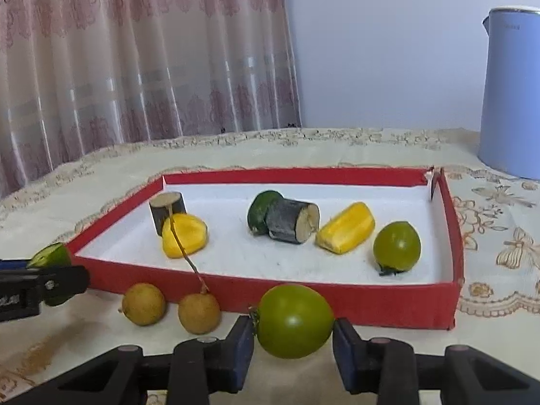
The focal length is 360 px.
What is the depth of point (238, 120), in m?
1.330
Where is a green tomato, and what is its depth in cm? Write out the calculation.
Location: (293, 317)
Opposite edges: (294, 284), (294, 358)
Size in the image = 358 - 284 = 74 px
Actual size ≈ 3.0 cm
Depth = focal length * actual size / size in the image = 360 * 3.0 / 74 = 14.6 cm
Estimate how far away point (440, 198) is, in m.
0.315
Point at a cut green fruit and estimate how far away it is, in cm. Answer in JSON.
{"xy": [256, 216], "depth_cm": 31.7}
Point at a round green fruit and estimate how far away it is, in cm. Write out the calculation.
Location: (395, 245)
Opposite edges: (392, 222), (401, 271)
Size in the image = sqrt((401 - 392)^2 + (271 - 222)^2) = 50 px
Actual size ≈ 3.5 cm
Depth = focal length * actual size / size in the image = 360 * 3.5 / 50 = 25.2 cm
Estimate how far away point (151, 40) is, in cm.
96.9
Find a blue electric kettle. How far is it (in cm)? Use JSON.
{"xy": [532, 127], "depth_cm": 38.0}
